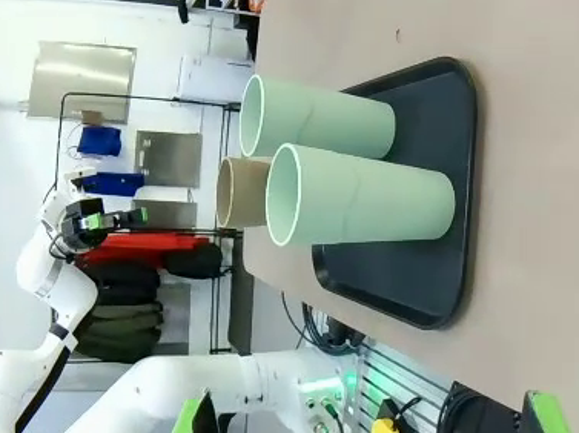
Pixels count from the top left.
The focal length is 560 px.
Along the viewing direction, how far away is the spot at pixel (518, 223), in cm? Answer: About 41.9 centimetres.
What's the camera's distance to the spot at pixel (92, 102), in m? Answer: Roughly 4.098 metres.
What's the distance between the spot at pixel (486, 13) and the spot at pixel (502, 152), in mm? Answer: It comes to 138 millimetres.
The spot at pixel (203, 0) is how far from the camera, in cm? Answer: I'd estimate 358.9 centimetres.
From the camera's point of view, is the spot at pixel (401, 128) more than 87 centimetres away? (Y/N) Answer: N.
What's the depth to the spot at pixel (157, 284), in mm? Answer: Maybe 4220 millimetres.
